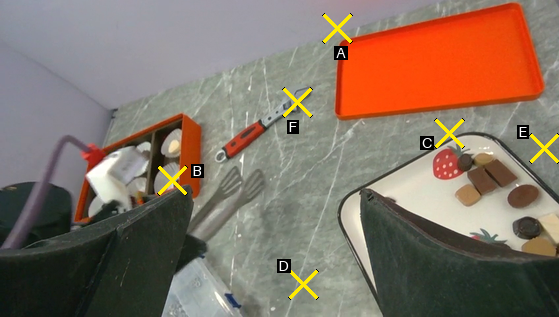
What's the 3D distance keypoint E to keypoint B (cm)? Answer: 68.2 centimetres
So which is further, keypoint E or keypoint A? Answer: keypoint A
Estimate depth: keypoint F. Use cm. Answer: 62.0 centimetres
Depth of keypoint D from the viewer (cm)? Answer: 45.5 centimetres
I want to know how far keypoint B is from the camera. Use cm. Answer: 66.0 centimetres
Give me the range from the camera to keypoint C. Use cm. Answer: 46.3 centimetres
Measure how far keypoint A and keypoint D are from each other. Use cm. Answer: 54.4 centimetres
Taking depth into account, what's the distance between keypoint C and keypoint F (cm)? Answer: 29.8 centimetres
